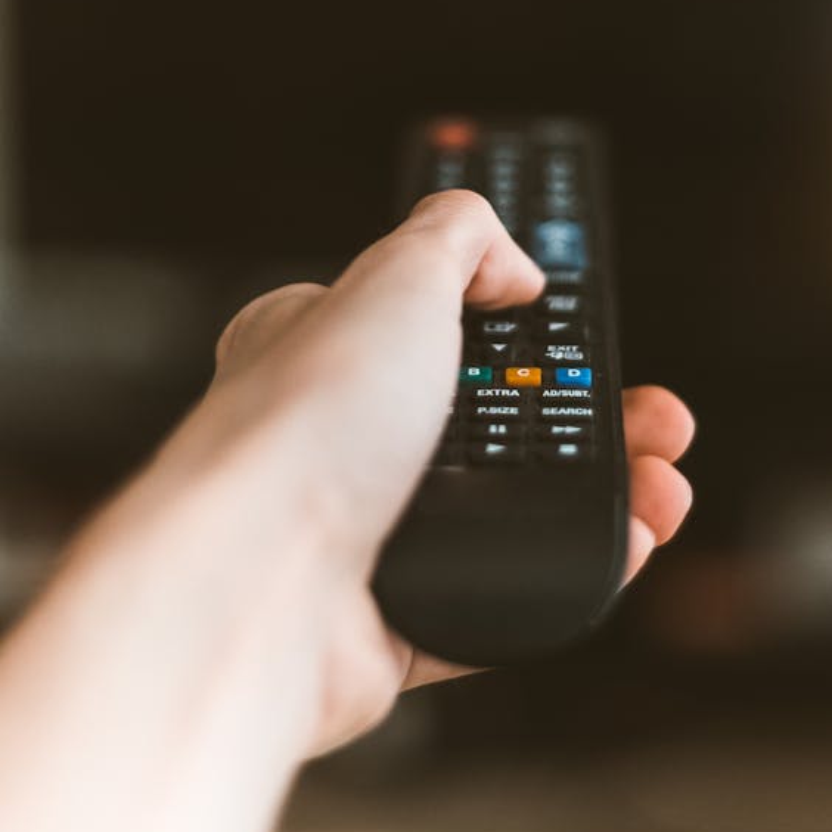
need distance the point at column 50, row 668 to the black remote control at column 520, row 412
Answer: approx 0.135 m
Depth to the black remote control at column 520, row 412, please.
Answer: Looks like 0.485 m.
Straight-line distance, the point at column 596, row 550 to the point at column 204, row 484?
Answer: Around 0.088 m, point to point.
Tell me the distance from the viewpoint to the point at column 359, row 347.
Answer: Around 0.455 m.
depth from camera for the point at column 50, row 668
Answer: Roughly 0.387 m from the viewpoint.
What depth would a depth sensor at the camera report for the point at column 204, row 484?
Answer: Looks like 0.417 m.
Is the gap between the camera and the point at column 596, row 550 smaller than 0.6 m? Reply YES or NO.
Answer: YES
